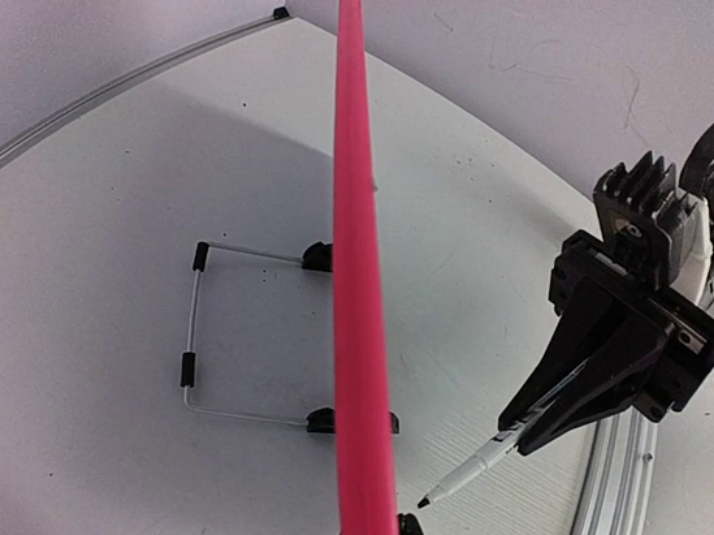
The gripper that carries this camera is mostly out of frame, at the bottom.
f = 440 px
In the left-right direction, the marker at pixel (505, 441) is displaced from the claw by 5 cm to the right.
The up/down move of the end effector in its own frame that lines it up with the red strip is 5 cm up.
The distance between the lens and the marker at pixel (505, 441) is 18 cm.
